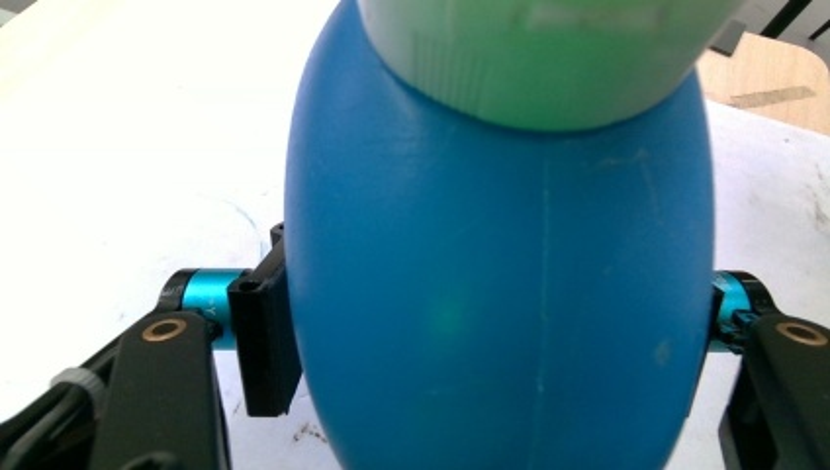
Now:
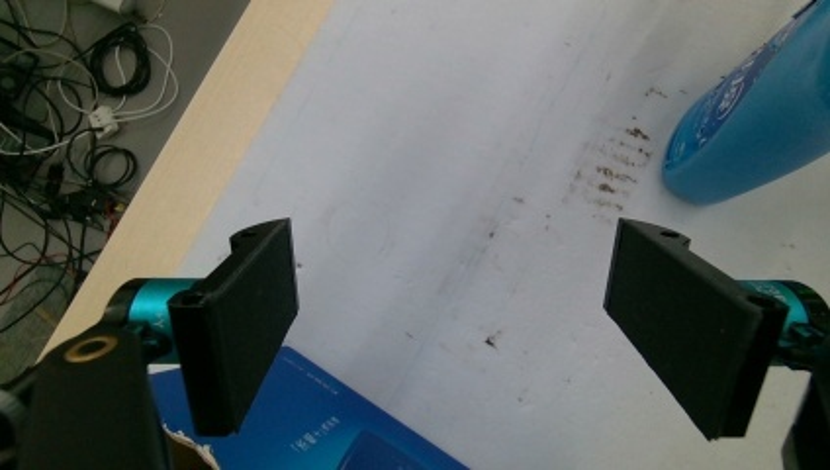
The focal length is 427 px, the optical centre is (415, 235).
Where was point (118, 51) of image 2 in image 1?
out of view
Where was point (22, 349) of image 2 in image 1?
out of view
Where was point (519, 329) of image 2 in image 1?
out of view
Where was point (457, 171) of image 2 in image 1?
out of view
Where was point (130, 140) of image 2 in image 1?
out of view
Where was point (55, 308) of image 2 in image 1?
out of view
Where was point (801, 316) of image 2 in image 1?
on the gripper
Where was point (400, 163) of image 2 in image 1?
out of view
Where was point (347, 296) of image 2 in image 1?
out of view
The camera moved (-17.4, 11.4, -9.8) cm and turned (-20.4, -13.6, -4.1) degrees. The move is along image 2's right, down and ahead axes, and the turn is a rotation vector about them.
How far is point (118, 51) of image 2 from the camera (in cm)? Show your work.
In image 1: out of view, so can't triangulate
Depth ~ 120.3 cm
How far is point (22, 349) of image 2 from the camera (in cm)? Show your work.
In image 1: out of view, so can't triangulate
Depth ~ 113.5 cm
